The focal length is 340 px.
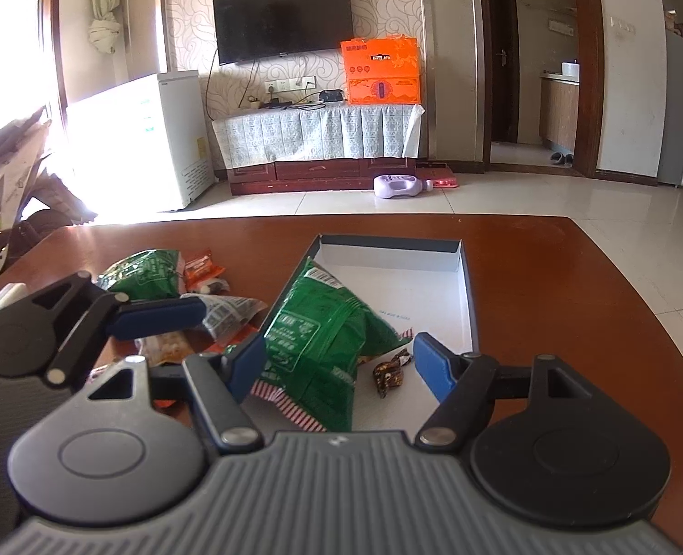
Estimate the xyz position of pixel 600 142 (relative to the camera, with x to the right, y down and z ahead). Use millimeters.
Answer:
(2084, -1037, 1969)

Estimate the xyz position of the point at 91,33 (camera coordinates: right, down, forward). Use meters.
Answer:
(-1.936, -1.829, 1.534)

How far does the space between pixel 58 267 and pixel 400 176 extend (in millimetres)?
1746

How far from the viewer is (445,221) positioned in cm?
50.5

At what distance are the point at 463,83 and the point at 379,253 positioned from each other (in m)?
2.088

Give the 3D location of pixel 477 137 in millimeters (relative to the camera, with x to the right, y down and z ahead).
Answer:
(950, -963, 2093)

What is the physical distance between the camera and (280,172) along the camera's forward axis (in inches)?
79.17

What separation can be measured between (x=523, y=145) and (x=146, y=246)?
3636mm

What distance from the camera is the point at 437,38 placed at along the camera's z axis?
1.745 meters

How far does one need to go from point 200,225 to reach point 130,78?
8.474ft

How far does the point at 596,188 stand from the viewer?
1.935 metres

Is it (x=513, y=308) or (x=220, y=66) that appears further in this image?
(x=220, y=66)

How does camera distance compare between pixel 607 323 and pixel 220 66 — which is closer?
pixel 607 323

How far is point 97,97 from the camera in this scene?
151.5cm

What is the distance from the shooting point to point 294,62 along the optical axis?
77.42 inches

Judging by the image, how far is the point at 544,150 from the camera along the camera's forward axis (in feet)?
9.338

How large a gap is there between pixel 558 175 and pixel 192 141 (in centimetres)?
271.0

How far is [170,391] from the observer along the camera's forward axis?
0.261 feet

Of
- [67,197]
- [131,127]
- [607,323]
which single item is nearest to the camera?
[607,323]

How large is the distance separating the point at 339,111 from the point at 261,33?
0.871m

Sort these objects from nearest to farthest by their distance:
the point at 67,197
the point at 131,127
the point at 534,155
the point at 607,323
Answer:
the point at 607,323
the point at 67,197
the point at 131,127
the point at 534,155

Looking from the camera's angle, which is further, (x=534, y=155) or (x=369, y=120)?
(x=534, y=155)

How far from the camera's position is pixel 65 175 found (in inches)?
69.65
